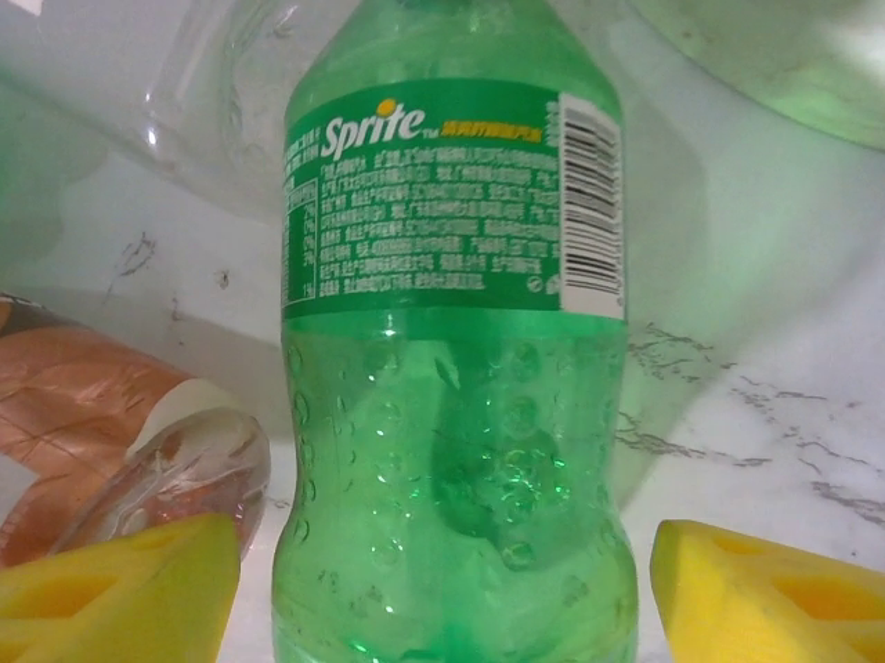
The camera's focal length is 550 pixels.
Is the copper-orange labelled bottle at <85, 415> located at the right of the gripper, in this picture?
no
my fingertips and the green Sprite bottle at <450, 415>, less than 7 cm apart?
yes
